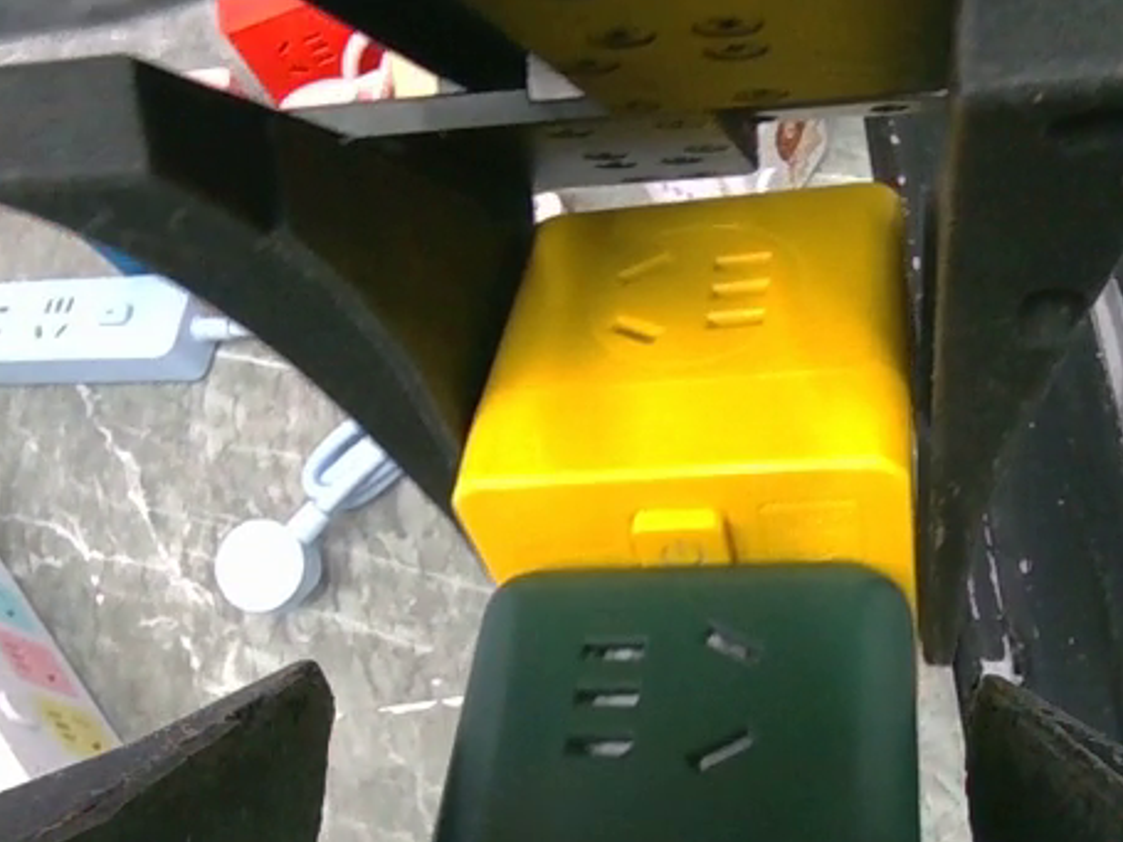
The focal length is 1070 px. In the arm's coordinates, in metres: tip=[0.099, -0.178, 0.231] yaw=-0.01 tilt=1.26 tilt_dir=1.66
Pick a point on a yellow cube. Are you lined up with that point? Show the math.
Yellow cube: pixel (689, 438)
Spot straight below the gripper: (647, 694)
Gap right in the image: about 0.013 m
Gap up in the image: about 0.026 m
Image right, in the arm's axes = (cos(yaw), sin(yaw)) = (cos(-0.01), sin(-0.01)) = (1.000, -0.010)
Image up, in the arm's axes = (-sin(yaw), cos(yaw)) = (0.010, 1.000)
Move = gap right * image right + gap up * image up = 0.013 * (1.000, -0.010) + 0.026 * (0.010, 1.000) = (0.013, 0.026) m
Target = tip + move = (0.099, -0.178) + (0.013, 0.026) = (0.112, -0.152) m
Length of the move = sqrt(0.013^2 + 0.026^2) = 0.029 m
Lined up (within 0.02 m)? 0.029 >= 0.02, so no
